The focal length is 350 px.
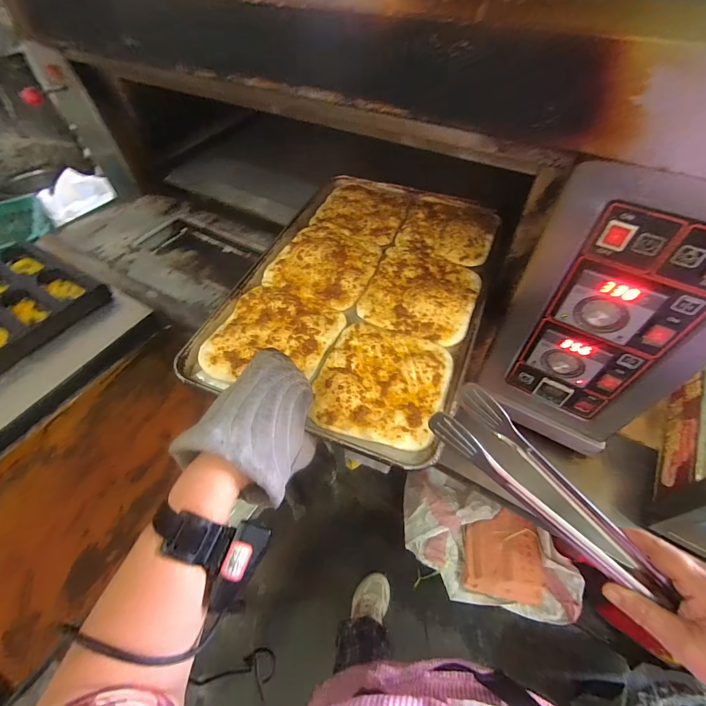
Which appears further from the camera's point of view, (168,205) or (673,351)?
(168,205)

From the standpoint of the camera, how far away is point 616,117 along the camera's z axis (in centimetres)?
31.4

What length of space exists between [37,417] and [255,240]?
0.580m

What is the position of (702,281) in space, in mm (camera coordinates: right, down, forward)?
(370, -75, 376)

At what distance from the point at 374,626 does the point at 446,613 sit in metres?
0.317

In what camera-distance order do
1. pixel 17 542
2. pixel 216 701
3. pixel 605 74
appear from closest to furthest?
pixel 605 74 → pixel 17 542 → pixel 216 701

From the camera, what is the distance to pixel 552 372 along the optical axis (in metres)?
0.568

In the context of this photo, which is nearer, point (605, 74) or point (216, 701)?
point (605, 74)

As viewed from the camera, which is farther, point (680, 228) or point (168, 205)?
point (168, 205)

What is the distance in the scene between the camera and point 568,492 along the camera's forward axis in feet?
1.159

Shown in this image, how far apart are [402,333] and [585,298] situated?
0.250 meters

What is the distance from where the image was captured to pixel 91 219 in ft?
2.604

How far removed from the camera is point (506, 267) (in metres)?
0.565

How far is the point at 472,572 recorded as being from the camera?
96.4 centimetres

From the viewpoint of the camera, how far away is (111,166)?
2.971 feet

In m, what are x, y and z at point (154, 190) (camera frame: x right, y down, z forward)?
(-0.516, -0.423, 0.923)

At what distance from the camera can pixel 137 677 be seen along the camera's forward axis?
270 millimetres

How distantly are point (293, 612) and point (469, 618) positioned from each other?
0.562m

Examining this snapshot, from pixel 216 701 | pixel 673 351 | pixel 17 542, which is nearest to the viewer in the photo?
pixel 673 351

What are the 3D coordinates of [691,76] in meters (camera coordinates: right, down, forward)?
(0.258, -0.211, 0.271)

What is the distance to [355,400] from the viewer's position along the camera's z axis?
49.0cm

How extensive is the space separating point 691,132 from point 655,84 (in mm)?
50

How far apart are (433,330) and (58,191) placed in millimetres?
1649
